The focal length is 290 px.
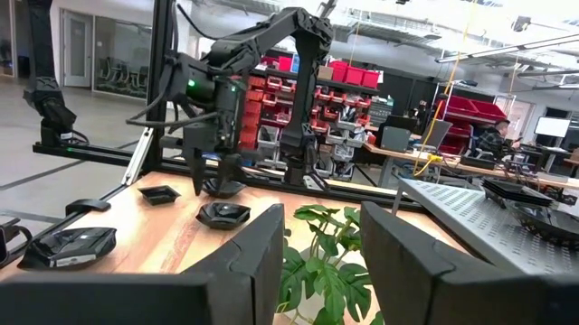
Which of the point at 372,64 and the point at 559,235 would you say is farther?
the point at 372,64

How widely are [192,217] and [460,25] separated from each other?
4.645 m

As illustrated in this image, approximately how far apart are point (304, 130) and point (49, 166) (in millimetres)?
2837

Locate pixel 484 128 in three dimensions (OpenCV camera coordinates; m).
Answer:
(2.314, -0.431, 3.503)

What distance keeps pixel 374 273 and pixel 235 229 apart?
0.453 metres

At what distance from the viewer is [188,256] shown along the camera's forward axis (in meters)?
0.422

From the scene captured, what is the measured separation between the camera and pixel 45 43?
0.640 metres

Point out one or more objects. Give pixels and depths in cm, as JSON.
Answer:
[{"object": "plates", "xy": [223, 215], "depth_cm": 51.6}]

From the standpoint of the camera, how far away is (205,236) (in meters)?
0.481

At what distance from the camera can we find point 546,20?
360.9 centimetres

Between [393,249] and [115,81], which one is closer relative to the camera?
[393,249]

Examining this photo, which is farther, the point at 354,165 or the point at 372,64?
the point at 372,64

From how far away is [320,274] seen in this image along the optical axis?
0.270m

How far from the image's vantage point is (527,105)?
422.7cm

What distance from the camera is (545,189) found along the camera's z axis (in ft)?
8.674

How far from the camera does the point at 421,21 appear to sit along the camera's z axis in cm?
402.8

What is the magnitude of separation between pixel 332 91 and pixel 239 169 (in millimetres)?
1628

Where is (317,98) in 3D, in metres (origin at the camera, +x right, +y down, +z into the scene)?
(0.195, -0.496, 2.224)
